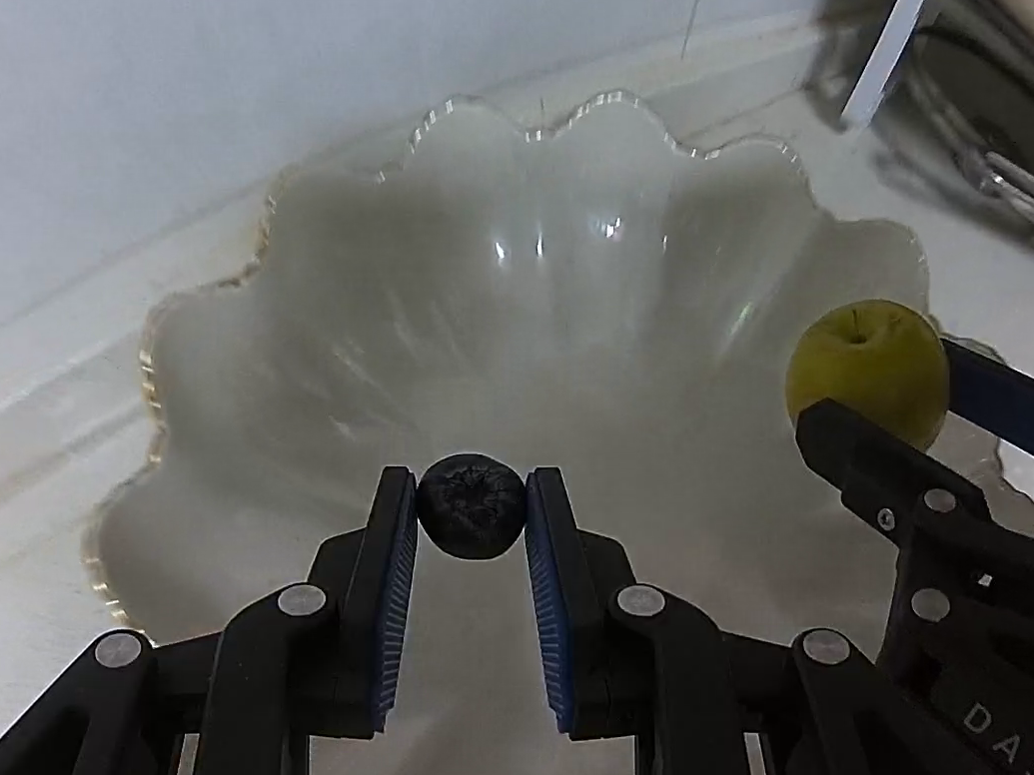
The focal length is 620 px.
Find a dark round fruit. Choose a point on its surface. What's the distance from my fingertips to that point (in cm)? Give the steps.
Where the fingertips would meet: pixel (469, 488), depth: about 13.1 cm
Dark round fruit: pixel (468, 495), depth: about 12.1 cm
Forward = object depth - fingertip depth = 12.1 - 13.1 = -1.0 cm
Right of the fingertips: about 0.0 cm
Down from the fingertips: about -0.1 cm
Total distance = sqrt(forward^2 + right^2 + down^2) = sqrt((-1.0)^2 + 0.0^2 + (-0.1)^2) = 1.0 cm
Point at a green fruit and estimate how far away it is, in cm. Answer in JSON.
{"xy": [873, 356], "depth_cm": 13.0}
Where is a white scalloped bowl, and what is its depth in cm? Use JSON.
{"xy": [589, 297], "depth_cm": 23.7}
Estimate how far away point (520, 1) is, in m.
0.20
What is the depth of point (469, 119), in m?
0.21
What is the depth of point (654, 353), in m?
0.23
